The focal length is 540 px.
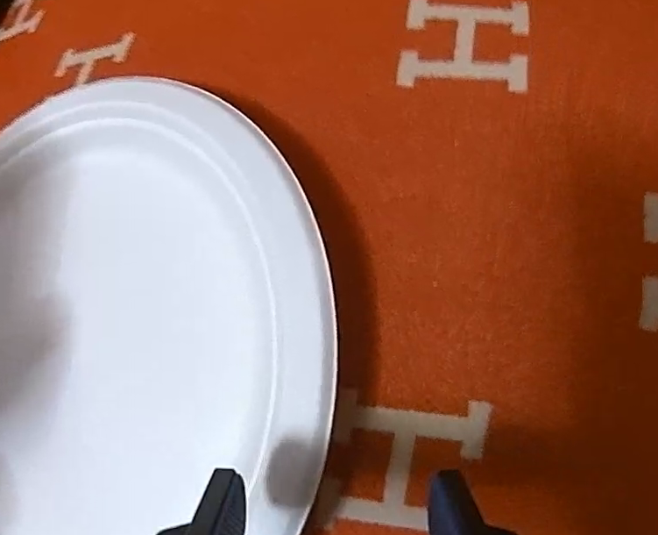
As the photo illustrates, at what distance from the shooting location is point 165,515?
0.157 metres

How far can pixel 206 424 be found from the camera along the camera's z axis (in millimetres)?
161

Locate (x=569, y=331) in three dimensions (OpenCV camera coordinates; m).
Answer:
(0.070, 0.017, 0.144)

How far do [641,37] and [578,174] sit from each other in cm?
7.0

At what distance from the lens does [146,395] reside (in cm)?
17.0

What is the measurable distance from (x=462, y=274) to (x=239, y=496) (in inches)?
3.56

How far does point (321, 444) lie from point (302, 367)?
2.1 cm

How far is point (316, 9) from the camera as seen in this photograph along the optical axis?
0.201 metres

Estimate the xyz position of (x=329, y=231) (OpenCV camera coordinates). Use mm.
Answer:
(0, -11, 172)

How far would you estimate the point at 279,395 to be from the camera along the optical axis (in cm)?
14.2

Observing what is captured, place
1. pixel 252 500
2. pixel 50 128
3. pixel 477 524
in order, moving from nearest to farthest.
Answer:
pixel 477 524
pixel 252 500
pixel 50 128

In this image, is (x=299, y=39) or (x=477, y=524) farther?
(x=299, y=39)

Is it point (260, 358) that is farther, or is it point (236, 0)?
point (236, 0)

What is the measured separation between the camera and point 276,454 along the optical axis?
13.7 centimetres

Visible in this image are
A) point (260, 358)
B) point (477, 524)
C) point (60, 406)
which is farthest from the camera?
point (60, 406)

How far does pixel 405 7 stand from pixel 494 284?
115 millimetres

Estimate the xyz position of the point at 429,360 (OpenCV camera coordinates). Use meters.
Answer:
(0.029, 0.027, 0.152)

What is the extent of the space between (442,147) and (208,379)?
106 mm

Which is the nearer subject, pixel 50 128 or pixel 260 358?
pixel 260 358

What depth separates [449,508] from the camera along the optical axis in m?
0.096

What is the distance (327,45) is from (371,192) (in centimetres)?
6.7

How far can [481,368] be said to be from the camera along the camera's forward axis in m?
0.148

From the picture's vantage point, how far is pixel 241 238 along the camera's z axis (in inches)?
6.63
